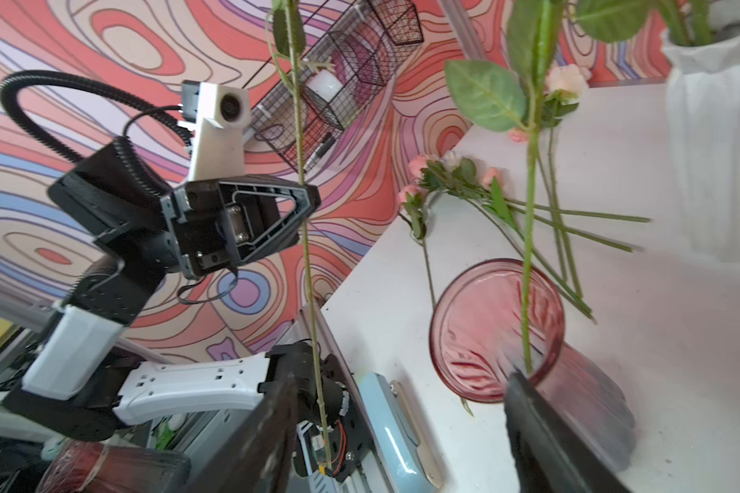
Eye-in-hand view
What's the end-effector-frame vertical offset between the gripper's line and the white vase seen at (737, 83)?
Up by 65 mm
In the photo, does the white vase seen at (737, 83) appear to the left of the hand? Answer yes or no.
No
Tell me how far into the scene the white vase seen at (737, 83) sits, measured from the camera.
221 mm
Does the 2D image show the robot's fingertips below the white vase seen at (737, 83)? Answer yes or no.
Yes
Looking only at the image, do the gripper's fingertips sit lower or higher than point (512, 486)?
Higher
